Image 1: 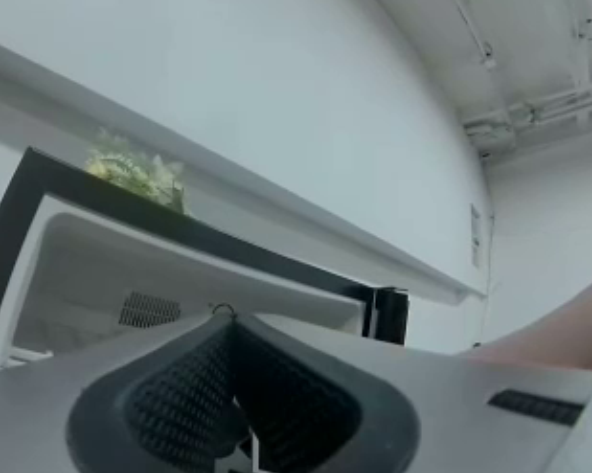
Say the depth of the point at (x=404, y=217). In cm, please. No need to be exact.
about 130 cm

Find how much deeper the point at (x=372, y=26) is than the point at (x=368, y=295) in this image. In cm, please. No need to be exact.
about 95 cm

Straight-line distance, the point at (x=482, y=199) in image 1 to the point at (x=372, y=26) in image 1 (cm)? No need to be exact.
about 196 cm

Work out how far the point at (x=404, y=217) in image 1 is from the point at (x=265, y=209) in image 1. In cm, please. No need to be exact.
about 74 cm

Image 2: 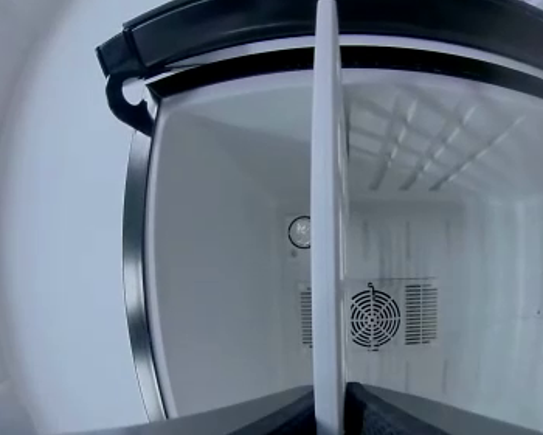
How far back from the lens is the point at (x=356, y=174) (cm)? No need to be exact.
about 23 cm

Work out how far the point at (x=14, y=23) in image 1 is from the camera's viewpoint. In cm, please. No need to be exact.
about 28 cm

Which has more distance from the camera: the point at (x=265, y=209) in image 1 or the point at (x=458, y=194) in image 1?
the point at (x=458, y=194) in image 1

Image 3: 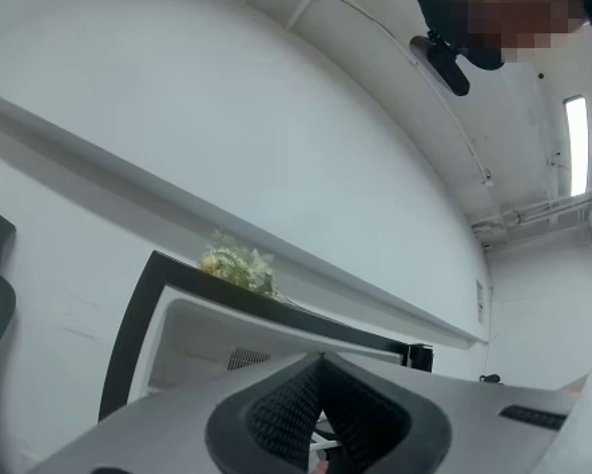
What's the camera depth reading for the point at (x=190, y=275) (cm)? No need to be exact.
about 15 cm

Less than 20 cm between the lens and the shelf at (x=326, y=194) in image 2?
yes

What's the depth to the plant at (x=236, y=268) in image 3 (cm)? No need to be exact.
about 32 cm

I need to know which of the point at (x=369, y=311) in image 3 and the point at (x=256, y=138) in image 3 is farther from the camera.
the point at (x=369, y=311) in image 3

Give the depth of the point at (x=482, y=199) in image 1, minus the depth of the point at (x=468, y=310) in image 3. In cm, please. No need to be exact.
122 cm

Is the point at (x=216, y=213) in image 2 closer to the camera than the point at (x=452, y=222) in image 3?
yes

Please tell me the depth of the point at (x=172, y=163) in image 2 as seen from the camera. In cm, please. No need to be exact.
about 15 cm

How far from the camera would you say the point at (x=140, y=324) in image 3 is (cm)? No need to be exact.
about 12 cm

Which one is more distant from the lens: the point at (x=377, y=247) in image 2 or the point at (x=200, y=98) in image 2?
the point at (x=377, y=247) in image 2

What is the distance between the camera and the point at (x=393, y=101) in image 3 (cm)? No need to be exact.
about 135 cm

